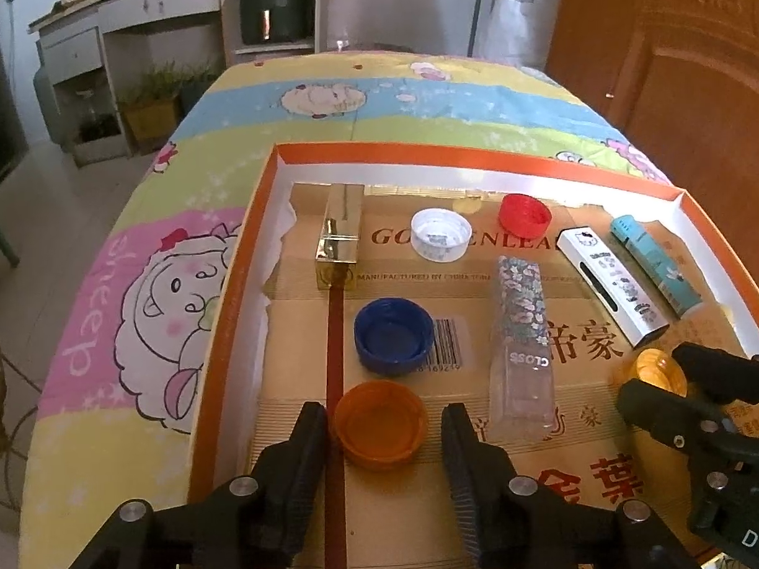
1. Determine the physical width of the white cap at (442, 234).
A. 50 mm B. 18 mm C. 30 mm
C
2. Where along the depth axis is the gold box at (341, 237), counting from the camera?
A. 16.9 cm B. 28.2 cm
A
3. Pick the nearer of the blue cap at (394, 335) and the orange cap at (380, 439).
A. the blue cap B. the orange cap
B
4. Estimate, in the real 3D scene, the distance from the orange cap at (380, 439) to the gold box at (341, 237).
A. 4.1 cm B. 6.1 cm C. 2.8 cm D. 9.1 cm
D
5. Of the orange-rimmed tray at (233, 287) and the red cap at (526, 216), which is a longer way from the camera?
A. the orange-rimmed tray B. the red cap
B
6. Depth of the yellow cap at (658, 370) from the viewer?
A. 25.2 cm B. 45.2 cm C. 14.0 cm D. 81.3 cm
C
